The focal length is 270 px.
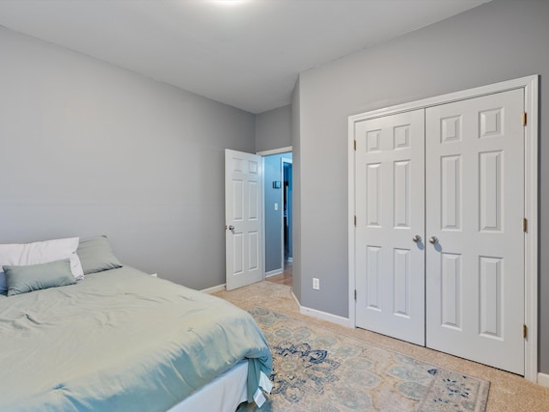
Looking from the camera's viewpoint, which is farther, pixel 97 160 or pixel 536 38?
pixel 97 160

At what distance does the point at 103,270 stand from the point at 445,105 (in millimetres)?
3169

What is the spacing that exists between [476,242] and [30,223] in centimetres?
364

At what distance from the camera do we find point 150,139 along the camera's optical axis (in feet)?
10.2

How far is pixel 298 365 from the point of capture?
202 cm

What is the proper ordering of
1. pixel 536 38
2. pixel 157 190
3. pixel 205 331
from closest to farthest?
pixel 205 331, pixel 536 38, pixel 157 190

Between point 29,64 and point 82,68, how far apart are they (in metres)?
0.42

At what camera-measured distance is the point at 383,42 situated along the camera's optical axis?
249 cm

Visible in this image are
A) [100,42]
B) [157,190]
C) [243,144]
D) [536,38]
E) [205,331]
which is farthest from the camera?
[243,144]

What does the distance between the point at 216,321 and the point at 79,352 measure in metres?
0.60

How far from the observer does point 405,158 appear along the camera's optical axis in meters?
2.39

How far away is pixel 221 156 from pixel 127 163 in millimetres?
1320

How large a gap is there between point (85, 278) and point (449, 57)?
340 cm

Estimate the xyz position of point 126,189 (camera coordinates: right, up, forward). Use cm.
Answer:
(-162, 18, 291)

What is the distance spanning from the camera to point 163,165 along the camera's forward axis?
3.24 metres

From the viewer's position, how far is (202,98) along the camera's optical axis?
12.0 feet

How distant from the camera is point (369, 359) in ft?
6.98

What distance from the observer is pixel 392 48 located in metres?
2.46

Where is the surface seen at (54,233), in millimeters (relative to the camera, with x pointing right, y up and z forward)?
(-2011, -254, 2398)

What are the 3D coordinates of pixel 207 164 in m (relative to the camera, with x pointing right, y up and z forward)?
(-0.93, 0.58, 3.74)

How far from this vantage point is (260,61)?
2.80 metres

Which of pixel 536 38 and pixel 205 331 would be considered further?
pixel 536 38

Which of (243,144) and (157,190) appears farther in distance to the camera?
(243,144)
